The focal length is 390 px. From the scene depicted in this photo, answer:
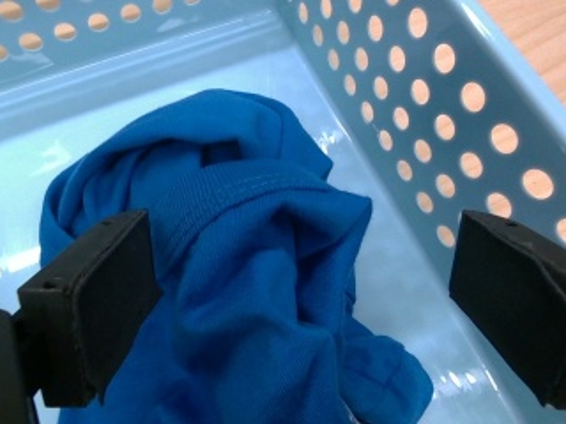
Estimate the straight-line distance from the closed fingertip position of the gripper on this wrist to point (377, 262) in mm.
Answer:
62

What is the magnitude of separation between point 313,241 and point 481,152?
62 millimetres

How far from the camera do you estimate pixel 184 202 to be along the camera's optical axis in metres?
0.091

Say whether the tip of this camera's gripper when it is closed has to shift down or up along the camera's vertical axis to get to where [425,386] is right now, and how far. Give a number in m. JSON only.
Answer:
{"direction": "down", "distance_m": 0.050}

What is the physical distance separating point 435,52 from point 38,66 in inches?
6.72

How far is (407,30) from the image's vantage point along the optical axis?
12.6 centimetres

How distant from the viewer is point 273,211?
0.083 m

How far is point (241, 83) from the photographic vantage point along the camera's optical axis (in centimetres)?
19.0

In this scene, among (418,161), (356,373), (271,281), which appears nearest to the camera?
(271,281)

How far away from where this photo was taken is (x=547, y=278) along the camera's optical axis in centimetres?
6.9

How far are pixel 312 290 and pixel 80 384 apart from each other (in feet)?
0.180

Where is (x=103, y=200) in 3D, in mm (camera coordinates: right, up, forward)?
(-53, 3, 111)

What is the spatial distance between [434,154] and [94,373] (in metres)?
0.122

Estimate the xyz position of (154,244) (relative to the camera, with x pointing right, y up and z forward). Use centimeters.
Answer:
(-2.9, -0.7, 8.6)

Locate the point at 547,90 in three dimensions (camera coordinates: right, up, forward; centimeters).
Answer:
(6.6, 3.0, 9.8)

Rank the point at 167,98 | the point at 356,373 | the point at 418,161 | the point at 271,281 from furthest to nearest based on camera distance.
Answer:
the point at 167,98
the point at 418,161
the point at 356,373
the point at 271,281

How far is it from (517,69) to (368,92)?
65mm

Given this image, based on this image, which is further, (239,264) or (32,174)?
(32,174)

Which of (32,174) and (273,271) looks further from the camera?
(32,174)

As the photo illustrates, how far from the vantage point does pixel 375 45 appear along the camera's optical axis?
143 millimetres

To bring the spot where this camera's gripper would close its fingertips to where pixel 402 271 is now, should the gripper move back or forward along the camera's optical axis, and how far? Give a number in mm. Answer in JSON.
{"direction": "forward", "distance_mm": 50}

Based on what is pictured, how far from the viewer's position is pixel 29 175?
165 millimetres

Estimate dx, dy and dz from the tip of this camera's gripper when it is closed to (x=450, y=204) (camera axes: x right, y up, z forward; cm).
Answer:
(5.4, 1.0, 2.5)

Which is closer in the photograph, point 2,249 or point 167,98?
point 2,249

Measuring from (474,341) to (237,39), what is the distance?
0.586 ft

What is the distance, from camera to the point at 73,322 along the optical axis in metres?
0.060

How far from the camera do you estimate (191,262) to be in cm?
8.3
